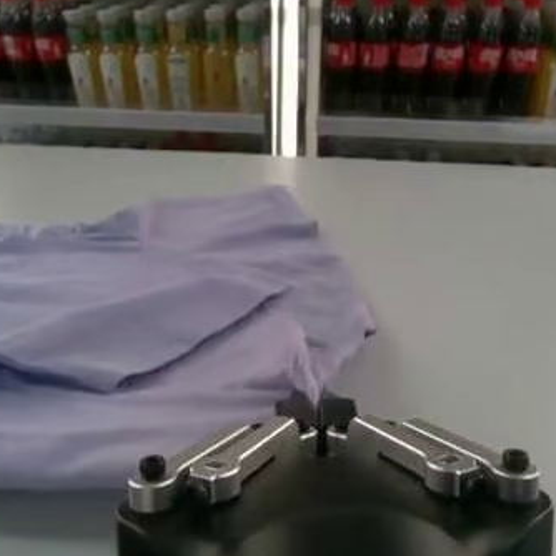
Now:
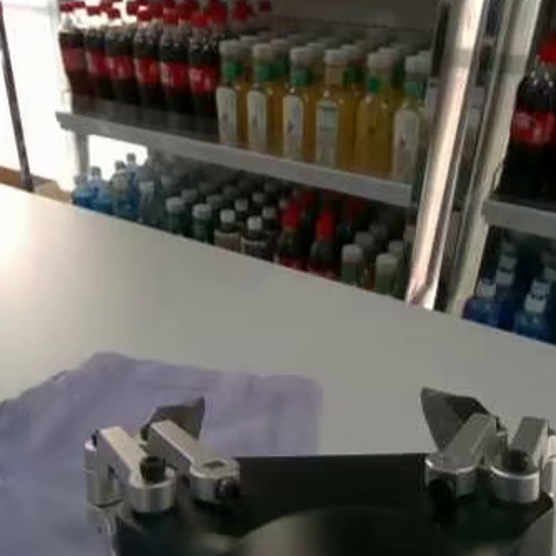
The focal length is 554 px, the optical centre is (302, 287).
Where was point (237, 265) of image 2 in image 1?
[180, 155]
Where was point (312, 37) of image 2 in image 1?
[144, 2]
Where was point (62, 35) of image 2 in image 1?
out of view
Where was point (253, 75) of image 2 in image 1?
[102, 39]
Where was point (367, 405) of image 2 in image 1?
[309, 196]
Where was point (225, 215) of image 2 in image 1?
hidden
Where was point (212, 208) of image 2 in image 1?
hidden
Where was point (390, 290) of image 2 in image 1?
hidden
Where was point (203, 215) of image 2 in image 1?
hidden
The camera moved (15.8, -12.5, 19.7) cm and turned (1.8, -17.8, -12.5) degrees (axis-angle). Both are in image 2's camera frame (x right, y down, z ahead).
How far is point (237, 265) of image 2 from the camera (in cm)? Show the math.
Same point in image 1: (180, 155)
Lens distortion: small
Without the rotation = (180, 155) rotated by (-1.8, 17.8, 12.5) degrees = (382, 170)
Disparity in x = 382 - 237 = 145 px
Pixels from centre = 382 - 302 = 80 px
Depth = (focal length * move right - pixels from centre * move ahead) / disparity = (554 * 15.8 - 80 * 19.7) / 145 = (8753.2 - 1576) / 145 = 7177.2 / 145 = 49.5 cm
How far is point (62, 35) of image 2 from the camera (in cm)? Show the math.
Same point in image 1: out of view, so can't triangulate
Depth ~ 118.8 cm
